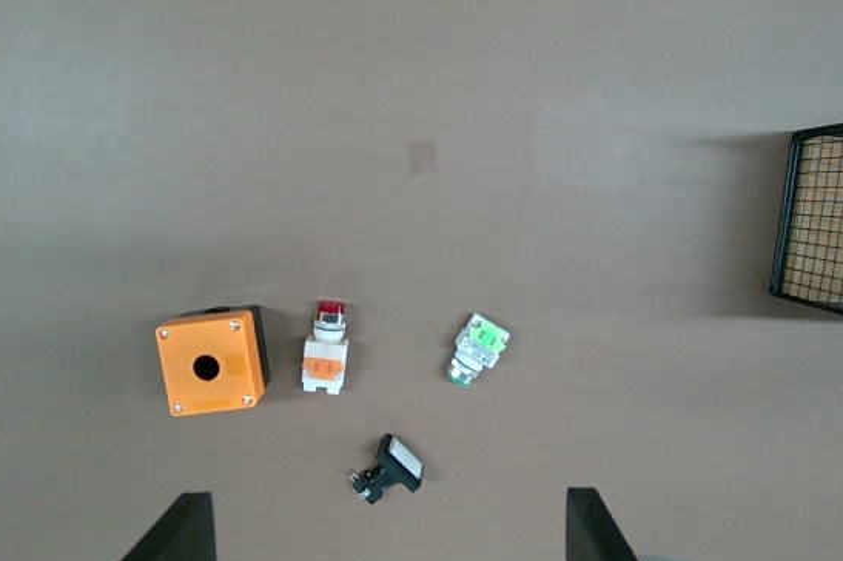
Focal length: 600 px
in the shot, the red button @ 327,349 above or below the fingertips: above
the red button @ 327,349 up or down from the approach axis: down
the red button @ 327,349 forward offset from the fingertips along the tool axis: 36 cm
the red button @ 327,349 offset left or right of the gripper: 8 cm to the left
